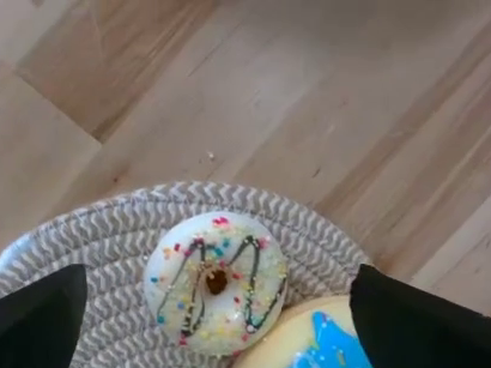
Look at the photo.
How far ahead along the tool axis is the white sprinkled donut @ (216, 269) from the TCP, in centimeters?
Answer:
For the fingertips to be even with the white sprinkled donut @ (216, 269), the arm must advance 1.4cm.
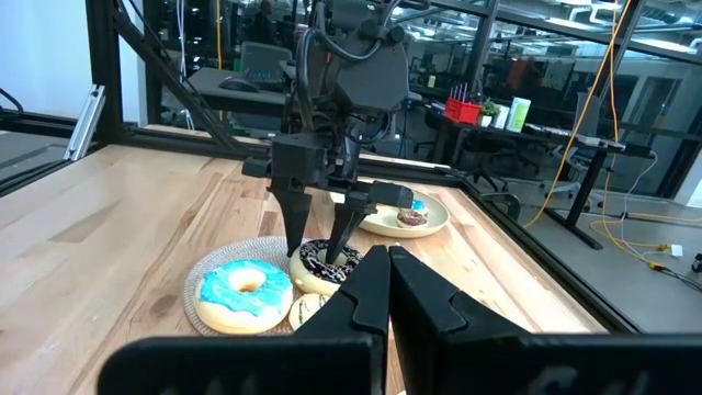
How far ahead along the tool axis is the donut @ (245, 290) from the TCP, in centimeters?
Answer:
For the fingertips to be even with the donut @ (245, 290), the arm must advance 17.5cm.
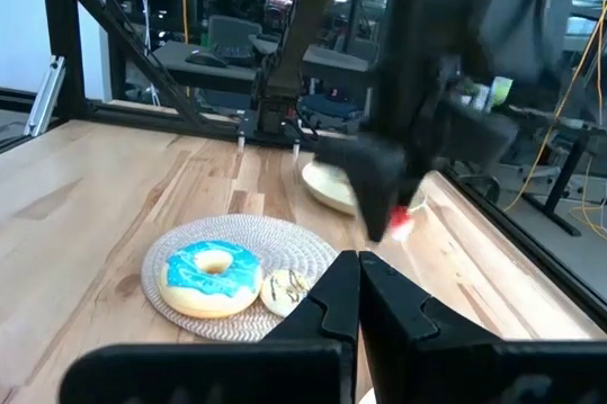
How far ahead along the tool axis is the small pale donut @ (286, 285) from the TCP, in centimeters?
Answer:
For the fingertips to be even with the small pale donut @ (286, 285), the arm must advance 19.6cm.
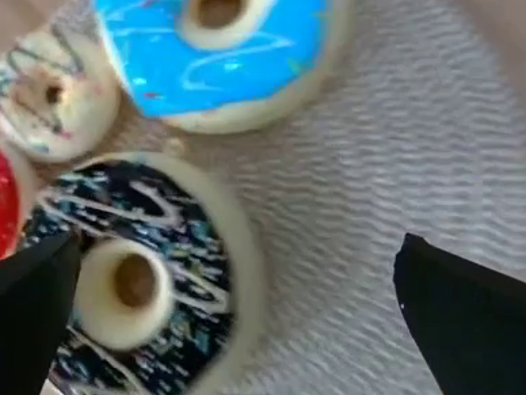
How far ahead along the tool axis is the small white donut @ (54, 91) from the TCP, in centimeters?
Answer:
For the fingertips to be even with the small white donut @ (54, 91), the arm must advance 5.3cm.
